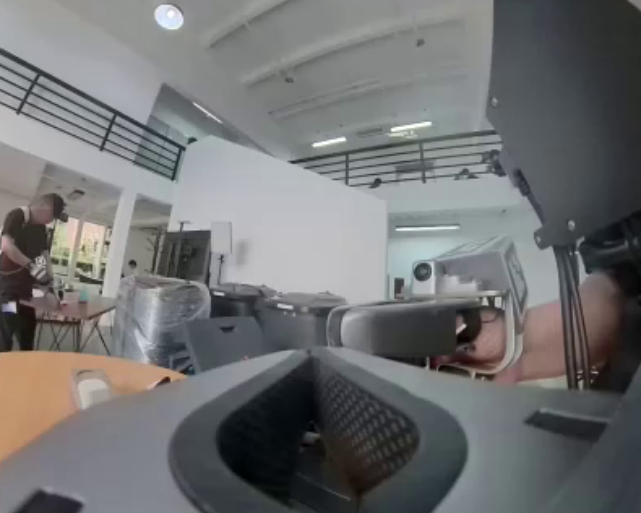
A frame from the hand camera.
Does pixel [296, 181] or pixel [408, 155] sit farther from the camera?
pixel [408, 155]
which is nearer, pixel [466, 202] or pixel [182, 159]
pixel [466, 202]
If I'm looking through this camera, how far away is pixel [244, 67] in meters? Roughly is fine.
5.4
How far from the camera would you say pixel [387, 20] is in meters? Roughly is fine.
3.8
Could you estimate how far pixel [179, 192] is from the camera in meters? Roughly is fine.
4.7
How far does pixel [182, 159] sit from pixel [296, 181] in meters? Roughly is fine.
3.5
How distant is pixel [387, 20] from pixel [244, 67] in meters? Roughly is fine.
4.0
